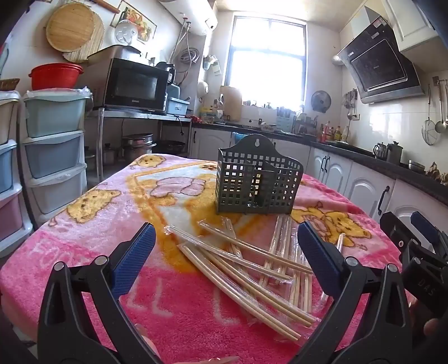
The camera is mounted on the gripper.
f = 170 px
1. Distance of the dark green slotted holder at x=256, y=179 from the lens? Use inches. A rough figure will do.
It's about 14 in away.
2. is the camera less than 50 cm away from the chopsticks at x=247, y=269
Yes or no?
Yes.
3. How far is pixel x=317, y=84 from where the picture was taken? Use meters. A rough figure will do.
Looks like 1.84 m.
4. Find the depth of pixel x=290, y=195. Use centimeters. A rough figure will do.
I'd estimate 36 cm.
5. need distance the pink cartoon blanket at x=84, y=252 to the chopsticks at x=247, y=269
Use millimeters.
About 229 mm, straight-line.
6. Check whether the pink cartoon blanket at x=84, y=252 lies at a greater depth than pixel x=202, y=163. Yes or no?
No.
